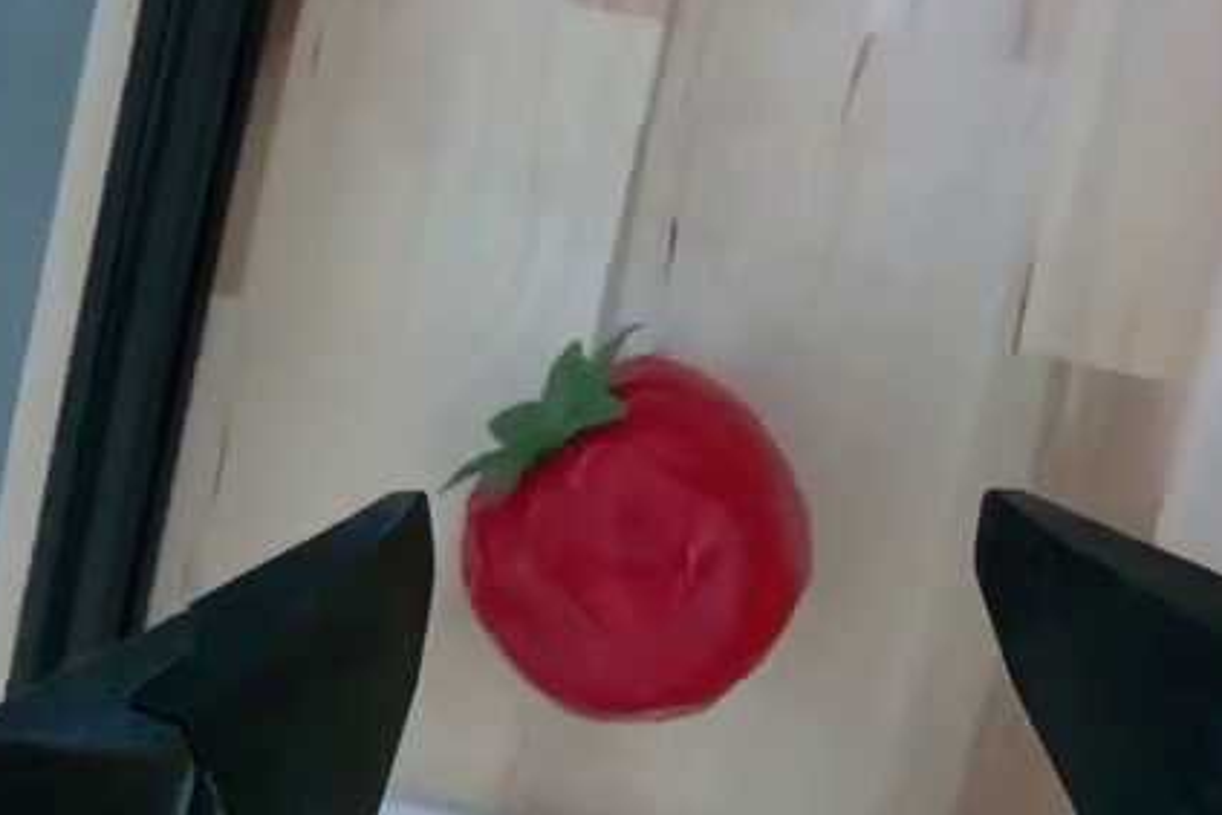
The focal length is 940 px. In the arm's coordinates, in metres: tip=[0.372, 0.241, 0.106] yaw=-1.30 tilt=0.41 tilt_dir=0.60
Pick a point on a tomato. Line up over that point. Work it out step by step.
Tomato: pixel (639, 512)
Spot straight below the gripper: (722, 500)
Gap right in the picture ~ -0.014 m
Gap up in the picture ~ -0.001 m
Picture right, in the arm's axes = (cos(yaw), sin(yaw)) = (cos(-1.30), sin(-1.30)) = (0.267, -0.964)
Picture up, in the arm's axes = (-sin(yaw), cos(yaw)) = (0.964, 0.267)
Move = gap right * picture right + gap up * picture up = -0.014 * (0.267, -0.964) + (-0.001) * (0.964, 0.267) = (-0.005, 0.013) m
New position = tip + move = (0.372, 0.241) + (-0.005, 0.013) = (0.367, 0.254) m
Length of the move = sqrt((-0.005)**2 + 0.013**2) = 0.014 m
Lined up before moving (within 0.02 m)? 0.014 < 0.02, so yes
